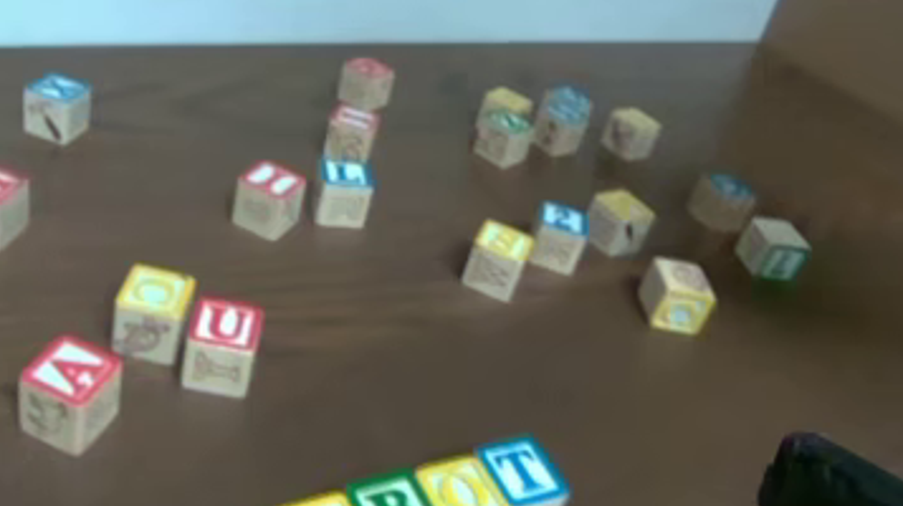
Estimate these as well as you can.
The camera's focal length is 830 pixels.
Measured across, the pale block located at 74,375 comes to 41 millimeters.
